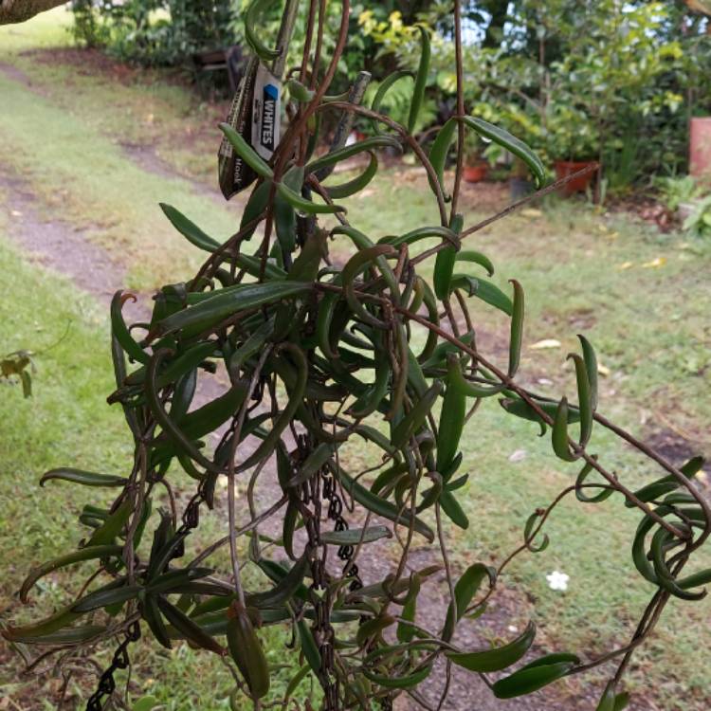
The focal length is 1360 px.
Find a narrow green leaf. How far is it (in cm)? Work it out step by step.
Pixel: (420, 80)
Edges: (410, 133), (427, 30)
Size in pixels = √((427 - 410)² + (133 - 30)²) = 104 px
Real size ≈ 7.8 cm
Depth = focal length · real size / size in pixels = 1360 · 7.8 / 104 = 102.0 cm
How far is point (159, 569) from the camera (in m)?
0.997
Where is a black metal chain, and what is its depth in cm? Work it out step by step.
Pixel: (340, 526)
Edges: (325, 470), (356, 589)
Size in pixels = √((356 - 325)² + (589 - 470)²) = 123 px
Real size ≈ 9.9 cm
Depth = focal length · real size / size in pixels = 1360 · 9.9 / 123 = 109.5 cm
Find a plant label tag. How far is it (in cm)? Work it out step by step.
Pixel: (243, 126)
Edges: (228, 199), (251, 60)
Size in pixels = √((251 - 228)² + (199 - 60)²) = 141 px
Real size ≈ 11.0 cm
Depth = focal length · real size / size in pixels = 1360 · 11.0 / 141 = 106.1 cm
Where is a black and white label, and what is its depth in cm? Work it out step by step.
Pixel: (266, 113)
Edges: (265, 159), (266, 68)
Size in pixels = √((266 - 265)² + (159 - 68)²) = 91 px
Real size ≈ 7.0 cm
Depth = focal length · real size / size in pixels = 1360 · 7.0 / 91 = 104.6 cm
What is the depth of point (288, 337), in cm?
97.5
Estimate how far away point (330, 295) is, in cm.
94.2
